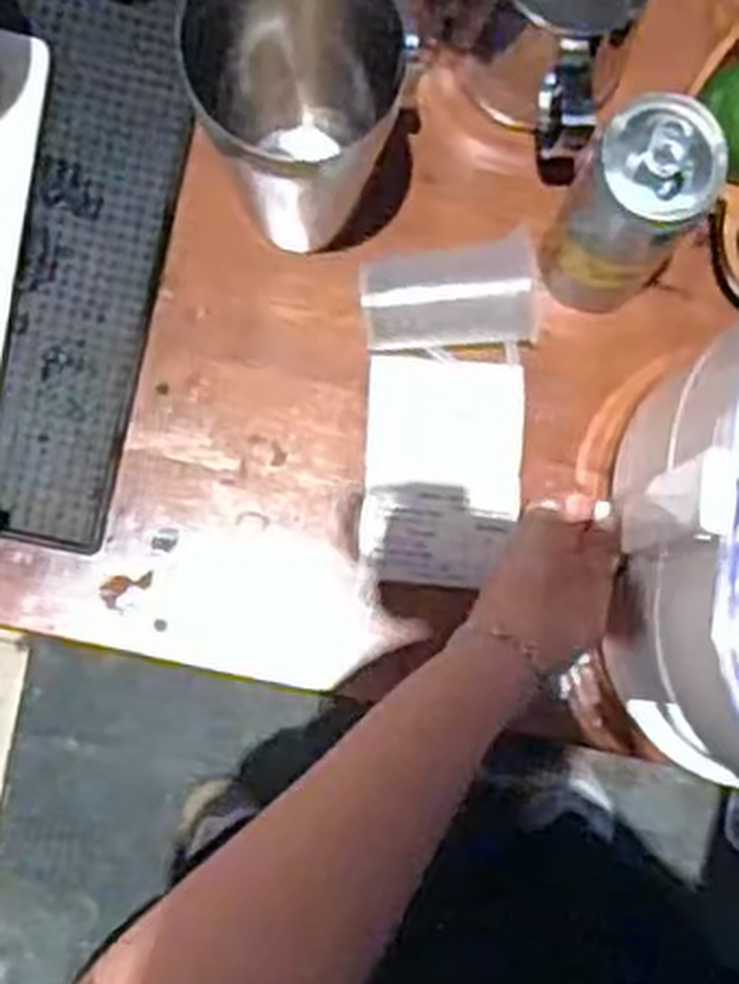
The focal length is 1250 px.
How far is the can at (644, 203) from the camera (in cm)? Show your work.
Endpoints: (697, 100), (571, 308)
Real span ≈ 11.4 cm
Span in the image = √((697 − 571)² + (308 − 100)²) = 243 px
Distance from the camera = focal length × real span / span in the image = 1250 × 11.4 / 243 = 58.6 cm
